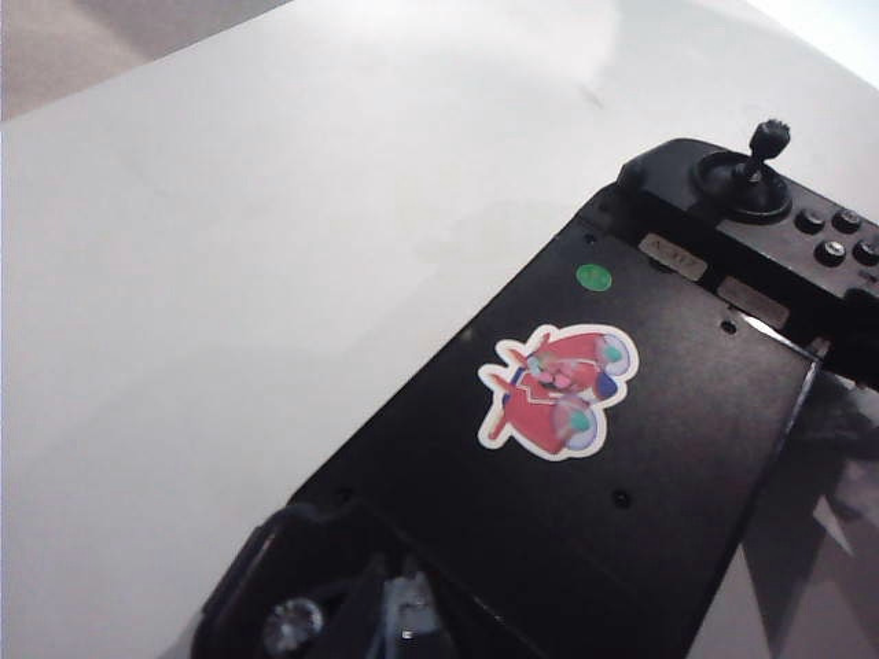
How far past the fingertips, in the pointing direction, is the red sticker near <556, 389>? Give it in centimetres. Approximately 6.5 centimetres
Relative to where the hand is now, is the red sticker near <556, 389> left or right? Right
